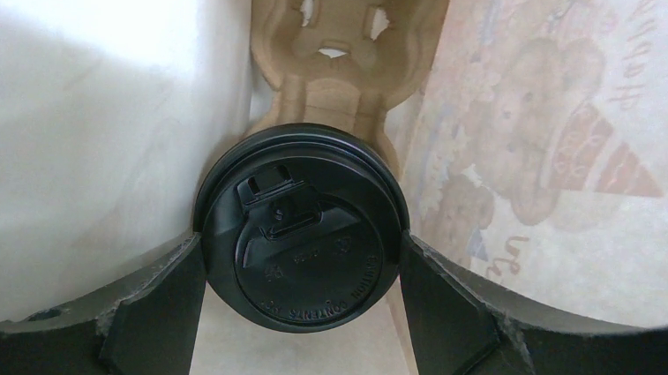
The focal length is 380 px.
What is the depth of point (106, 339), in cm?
7.1
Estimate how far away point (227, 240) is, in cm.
14.1
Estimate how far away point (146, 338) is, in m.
0.088
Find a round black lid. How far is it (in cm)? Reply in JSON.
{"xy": [300, 218], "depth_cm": 14.0}
